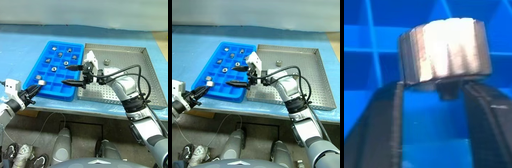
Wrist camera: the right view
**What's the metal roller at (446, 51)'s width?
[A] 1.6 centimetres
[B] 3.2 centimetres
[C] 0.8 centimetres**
B

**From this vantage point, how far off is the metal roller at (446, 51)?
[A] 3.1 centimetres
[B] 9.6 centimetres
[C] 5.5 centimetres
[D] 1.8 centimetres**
B

